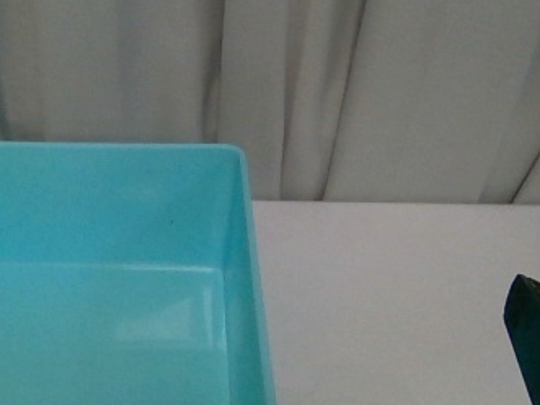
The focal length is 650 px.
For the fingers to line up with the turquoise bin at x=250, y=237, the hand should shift 3.1 centimetres to the right.
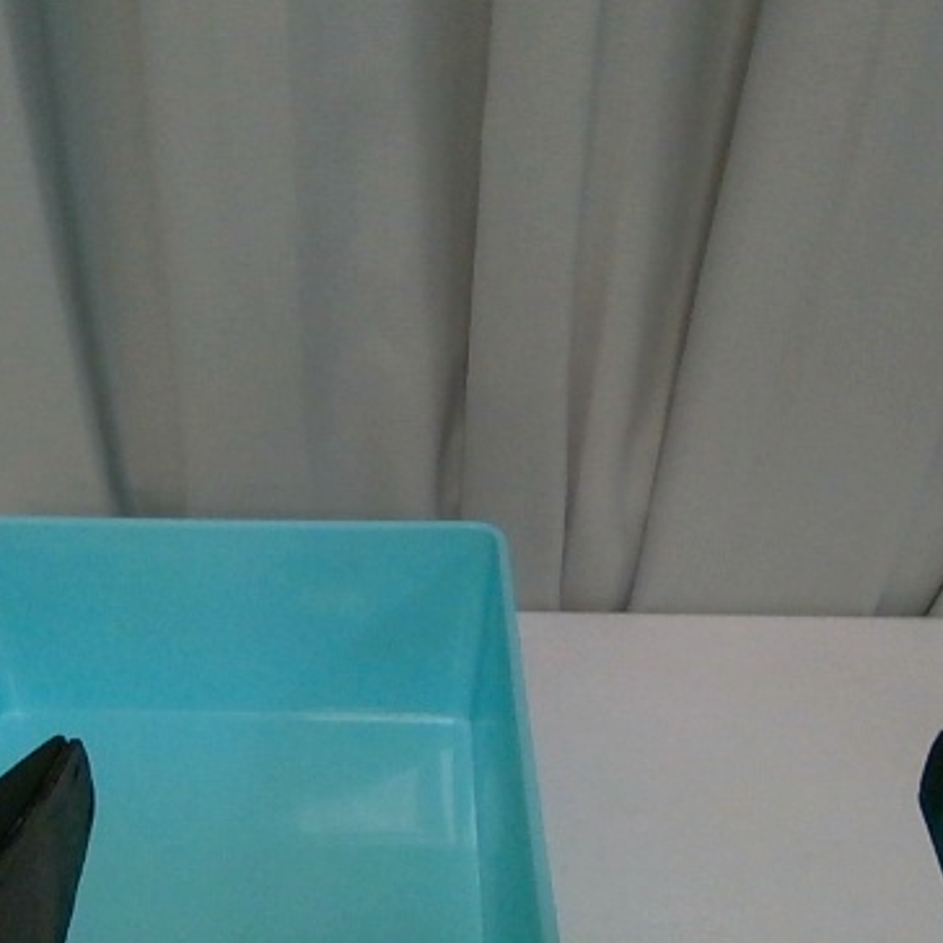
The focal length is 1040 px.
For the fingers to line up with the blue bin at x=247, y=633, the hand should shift 7.4 centimetres to the left.
